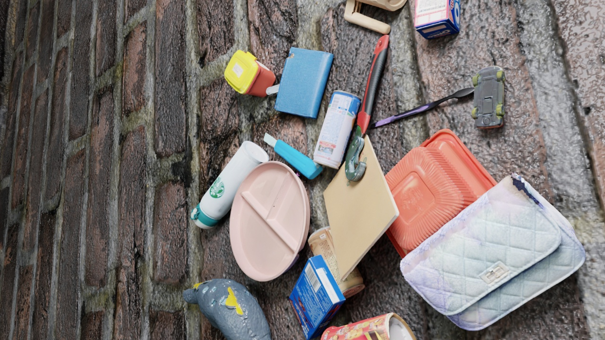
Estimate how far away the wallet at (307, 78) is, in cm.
86.7
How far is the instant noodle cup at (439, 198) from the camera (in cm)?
64.5
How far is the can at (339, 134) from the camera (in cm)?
78.1
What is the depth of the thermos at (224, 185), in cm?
94.7
